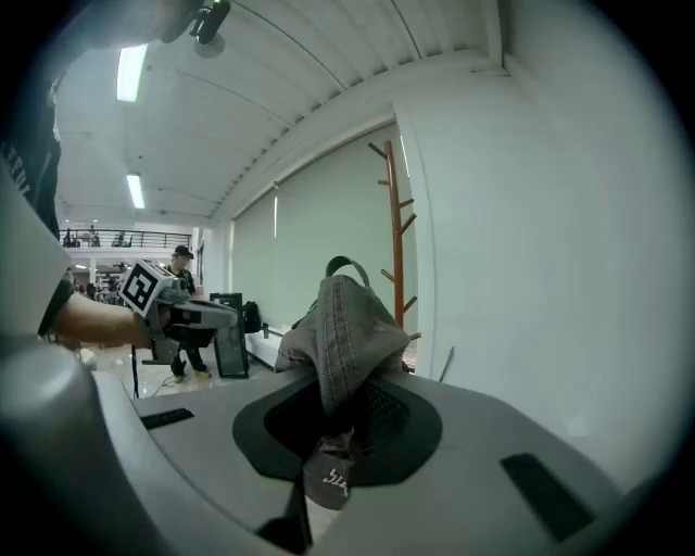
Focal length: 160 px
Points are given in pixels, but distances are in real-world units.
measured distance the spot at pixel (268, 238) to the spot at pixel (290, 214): 0.53 metres
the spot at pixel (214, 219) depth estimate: 3.15 metres
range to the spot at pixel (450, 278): 0.76 metres
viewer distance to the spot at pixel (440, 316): 0.80 metres
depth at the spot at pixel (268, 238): 1.99 metres
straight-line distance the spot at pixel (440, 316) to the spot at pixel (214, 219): 4.63 metres
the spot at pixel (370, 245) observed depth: 1.19 metres
